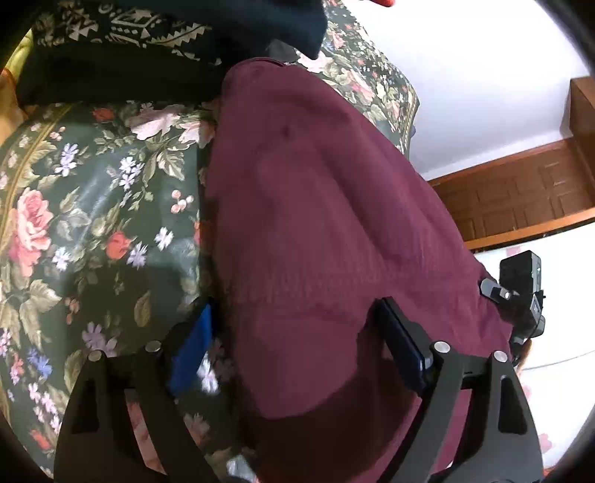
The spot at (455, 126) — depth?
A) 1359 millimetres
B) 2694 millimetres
A

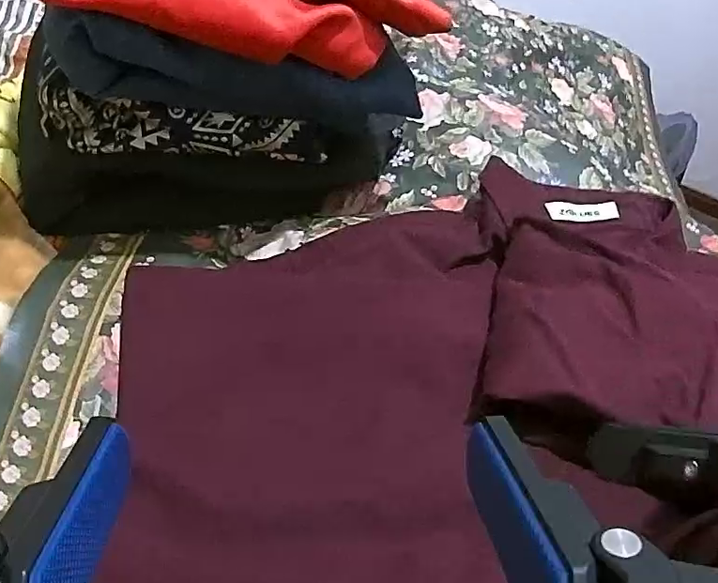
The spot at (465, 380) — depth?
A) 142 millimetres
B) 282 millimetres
B

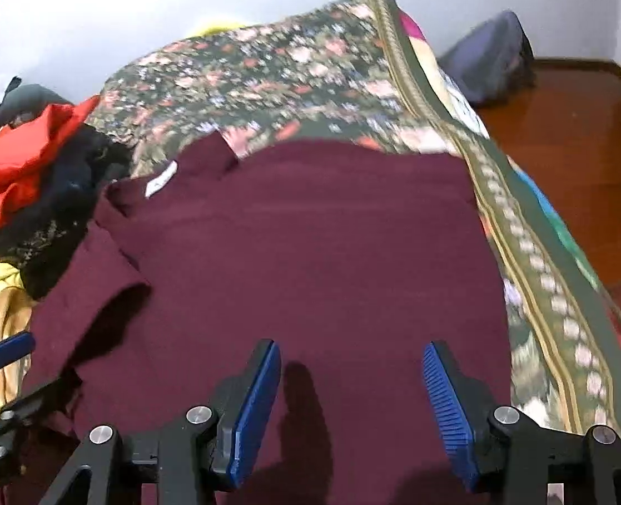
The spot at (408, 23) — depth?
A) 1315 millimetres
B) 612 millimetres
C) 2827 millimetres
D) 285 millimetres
B

